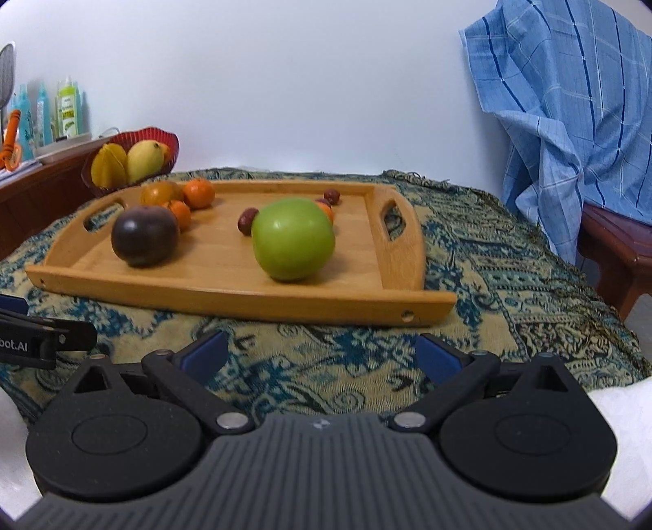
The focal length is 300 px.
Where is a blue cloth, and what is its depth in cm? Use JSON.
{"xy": [564, 146], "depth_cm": 37.7}
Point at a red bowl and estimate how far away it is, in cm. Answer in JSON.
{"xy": [150, 133], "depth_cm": 57.6}
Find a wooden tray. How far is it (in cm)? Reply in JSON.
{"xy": [372, 278], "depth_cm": 23.2}
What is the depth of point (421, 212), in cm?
38.9
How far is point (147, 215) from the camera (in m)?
0.225
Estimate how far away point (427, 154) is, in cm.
66.7
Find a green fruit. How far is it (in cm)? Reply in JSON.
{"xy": [293, 236], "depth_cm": 19.5}
